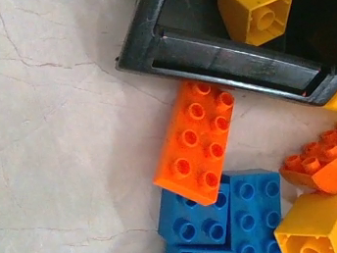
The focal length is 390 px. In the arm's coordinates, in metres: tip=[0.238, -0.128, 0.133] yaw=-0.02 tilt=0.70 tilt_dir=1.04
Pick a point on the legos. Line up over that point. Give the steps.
Legos: at (252, 223)
Spot straight below the gripper: (93, 175)
Error right in the picture ≈ 0.080 m
Error up in the picture ≈ -0.026 m
Picture right, in the arm's axes = (cos(yaw), sin(yaw)) = (cos(-0.02), sin(-0.02)) = (1.000, -0.020)
Picture up, in the arm's axes = (-sin(yaw), cos(yaw)) = (0.020, 1.000)
Move = error right × picture right + error up × picture up = 0.080 × (1.000, -0.020) + (-0.026) × (0.020, 1.000) = (0.079, -0.028) m
Target = tip + move = (0.238, -0.128) + (0.079, -0.028) = (0.317, -0.156) m
Distance to move = √(0.079² + (-0.028)²) = 0.084 m
Lined up to begin with (within 0.02 m)? 0.084 ≥ 0.02, so no
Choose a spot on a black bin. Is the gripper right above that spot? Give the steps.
Black bin: at (162, 2)
Spot straight below the gripper: (93, 175)
Error right in the picture ≈ 0.015 m
Error up in the picture ≈ 0.074 m
Picture right, in the arm's axes = (cos(yaw), sin(yaw)) = (cos(-0.02), sin(-0.02)) = (1.000, -0.020)
Picture up, in the arm's axes = (-sin(yaw), cos(yaw)) = (0.020, 1.000)
Move = error right × picture right + error up × picture up = 0.015 × (1.000, -0.020) + 0.074 × (0.020, 1.000) = (0.016, 0.074) m
Target = tip + move = (0.238, -0.128) + (0.016, 0.074) = (0.254, -0.054) m
Distance to move = √(0.016² + 0.074²) = 0.076 m
Lined up (within 0.02 m)? 0.076 ≥ 0.02, so no
